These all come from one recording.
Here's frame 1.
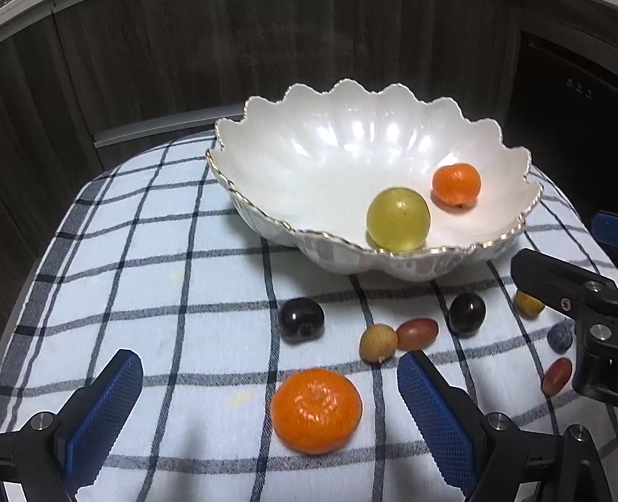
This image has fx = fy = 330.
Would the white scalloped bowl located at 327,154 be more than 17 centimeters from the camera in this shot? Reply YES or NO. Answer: YES
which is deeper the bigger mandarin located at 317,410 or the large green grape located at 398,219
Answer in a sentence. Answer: The farther one is the large green grape.
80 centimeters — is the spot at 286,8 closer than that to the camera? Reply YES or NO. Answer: YES
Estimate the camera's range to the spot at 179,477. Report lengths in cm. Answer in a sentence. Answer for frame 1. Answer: I'd estimate 13 centimeters.
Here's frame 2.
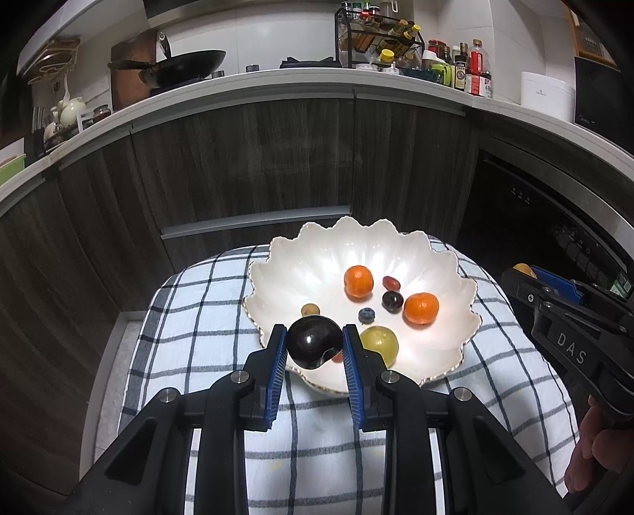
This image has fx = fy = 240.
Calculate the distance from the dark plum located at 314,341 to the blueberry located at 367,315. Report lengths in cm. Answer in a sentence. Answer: That's roughly 20 centimeters.
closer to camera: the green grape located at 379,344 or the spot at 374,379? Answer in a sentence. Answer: The nearer one is the spot at 374,379.
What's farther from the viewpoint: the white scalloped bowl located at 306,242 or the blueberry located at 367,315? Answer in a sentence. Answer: The white scalloped bowl, it's more distant.
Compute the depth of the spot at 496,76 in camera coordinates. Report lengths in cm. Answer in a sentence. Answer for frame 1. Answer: The depth is 63 centimeters.
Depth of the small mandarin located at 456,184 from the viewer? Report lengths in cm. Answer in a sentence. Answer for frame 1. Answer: I'd estimate 26 centimeters.
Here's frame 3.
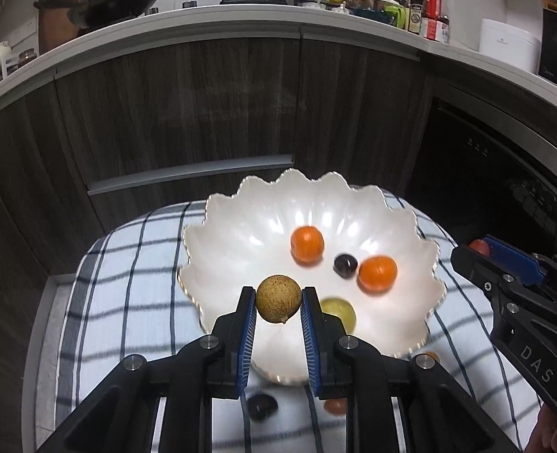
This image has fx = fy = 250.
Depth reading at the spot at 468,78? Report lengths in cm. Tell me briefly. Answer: 42 centimeters or so.
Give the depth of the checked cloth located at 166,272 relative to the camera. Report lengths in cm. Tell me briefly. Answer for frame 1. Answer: 24 centimeters, roughly.
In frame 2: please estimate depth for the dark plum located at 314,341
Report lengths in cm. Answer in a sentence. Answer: I'd say 11 centimeters.
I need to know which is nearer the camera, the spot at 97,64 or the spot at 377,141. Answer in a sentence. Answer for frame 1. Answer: I'd say the spot at 377,141.
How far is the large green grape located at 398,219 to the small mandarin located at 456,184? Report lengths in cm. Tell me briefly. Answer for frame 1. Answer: Around 9 centimeters, point to point.
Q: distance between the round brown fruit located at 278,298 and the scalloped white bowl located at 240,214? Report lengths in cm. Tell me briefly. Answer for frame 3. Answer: Best guess: 23 centimeters.
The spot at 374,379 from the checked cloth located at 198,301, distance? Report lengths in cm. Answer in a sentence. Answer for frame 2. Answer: It's about 33 centimeters.
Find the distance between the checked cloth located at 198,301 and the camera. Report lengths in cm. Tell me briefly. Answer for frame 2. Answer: Depth: 34 centimeters.
